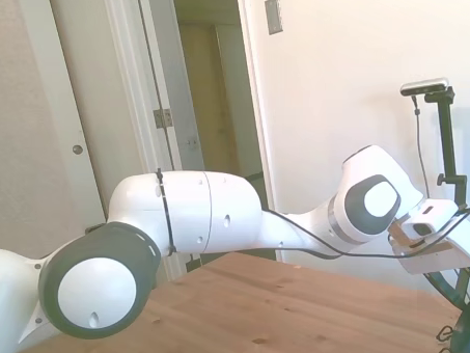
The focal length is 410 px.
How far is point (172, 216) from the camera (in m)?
0.47
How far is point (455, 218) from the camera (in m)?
0.64
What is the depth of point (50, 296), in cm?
37.5
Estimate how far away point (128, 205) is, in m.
0.46
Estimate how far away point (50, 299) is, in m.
0.38
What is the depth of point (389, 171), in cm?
67.0
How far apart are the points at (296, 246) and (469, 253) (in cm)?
27.1
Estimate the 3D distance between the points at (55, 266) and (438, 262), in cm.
56.6
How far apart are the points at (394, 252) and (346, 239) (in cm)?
18.4
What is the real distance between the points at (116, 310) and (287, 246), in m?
0.32
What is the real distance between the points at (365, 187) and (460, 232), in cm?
16.0
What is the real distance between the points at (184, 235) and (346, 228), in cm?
25.1
